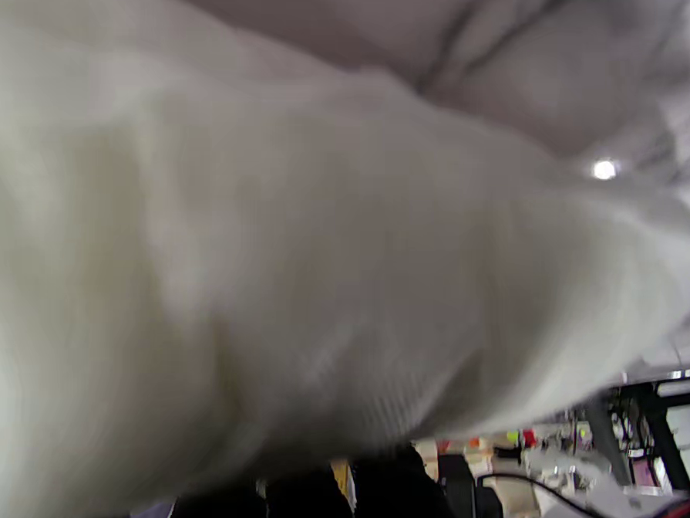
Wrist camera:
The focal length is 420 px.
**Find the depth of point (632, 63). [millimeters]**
125 mm

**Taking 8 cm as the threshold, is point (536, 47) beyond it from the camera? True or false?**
true

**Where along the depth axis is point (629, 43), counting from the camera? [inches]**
4.7 in

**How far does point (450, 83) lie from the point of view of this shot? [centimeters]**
12.1 cm

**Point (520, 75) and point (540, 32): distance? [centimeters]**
1.3 cm

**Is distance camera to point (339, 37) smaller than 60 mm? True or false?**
false

